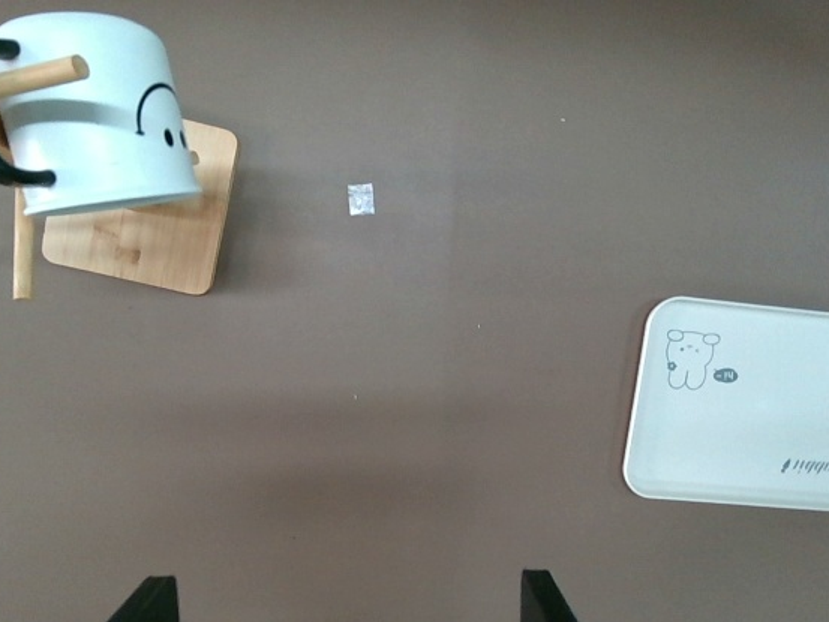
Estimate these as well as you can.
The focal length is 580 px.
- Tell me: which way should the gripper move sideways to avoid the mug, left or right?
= right
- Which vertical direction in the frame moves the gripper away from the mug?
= down
